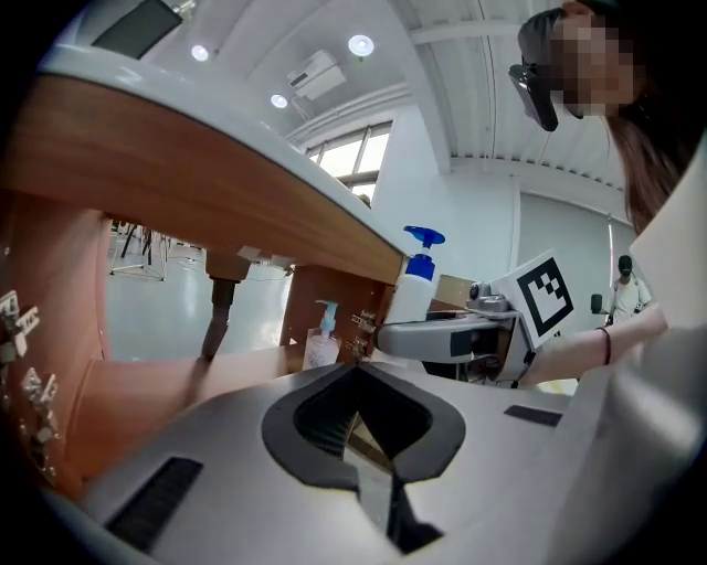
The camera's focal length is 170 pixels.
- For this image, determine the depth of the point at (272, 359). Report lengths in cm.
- 35.9 cm
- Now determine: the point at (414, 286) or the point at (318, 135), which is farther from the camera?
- the point at (318, 135)
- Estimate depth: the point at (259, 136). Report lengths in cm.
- 9.1 cm
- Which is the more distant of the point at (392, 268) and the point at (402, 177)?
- the point at (402, 177)
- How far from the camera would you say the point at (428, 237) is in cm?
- 16.9 cm
